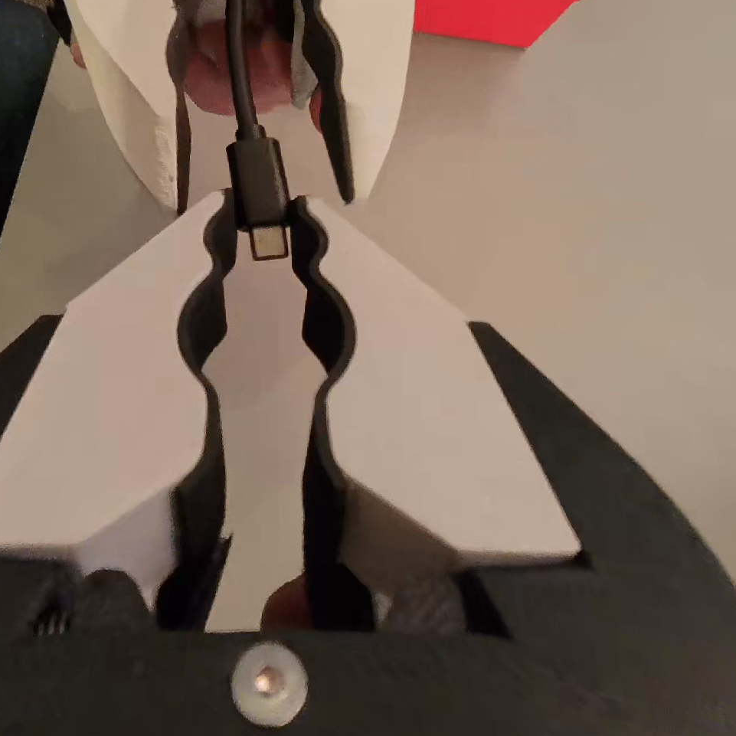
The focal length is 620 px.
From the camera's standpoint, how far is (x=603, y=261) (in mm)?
412

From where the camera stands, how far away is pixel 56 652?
0.172ft

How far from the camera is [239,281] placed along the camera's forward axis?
0.318 metres

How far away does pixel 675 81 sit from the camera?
49.5 cm

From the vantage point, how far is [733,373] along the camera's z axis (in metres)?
0.420

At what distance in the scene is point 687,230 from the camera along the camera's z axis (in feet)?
1.464

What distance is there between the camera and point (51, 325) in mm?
86

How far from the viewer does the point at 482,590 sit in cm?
6.8

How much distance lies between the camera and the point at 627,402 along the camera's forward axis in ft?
1.264

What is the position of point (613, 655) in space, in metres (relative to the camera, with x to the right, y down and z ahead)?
(0.021, 0.024, 0.066)
